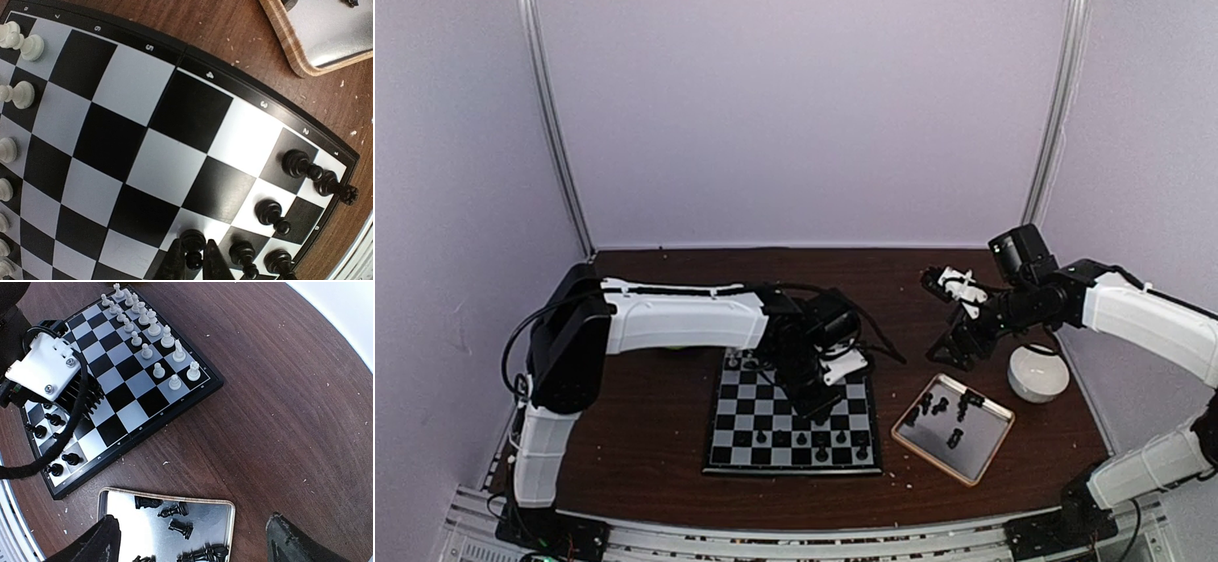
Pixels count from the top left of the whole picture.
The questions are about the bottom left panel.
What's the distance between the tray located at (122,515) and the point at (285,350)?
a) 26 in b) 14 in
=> b
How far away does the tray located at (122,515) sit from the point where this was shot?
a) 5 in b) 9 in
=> b
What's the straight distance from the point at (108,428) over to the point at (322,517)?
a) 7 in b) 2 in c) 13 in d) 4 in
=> c
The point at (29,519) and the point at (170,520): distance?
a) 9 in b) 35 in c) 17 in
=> a
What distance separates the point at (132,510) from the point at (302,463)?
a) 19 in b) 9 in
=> b
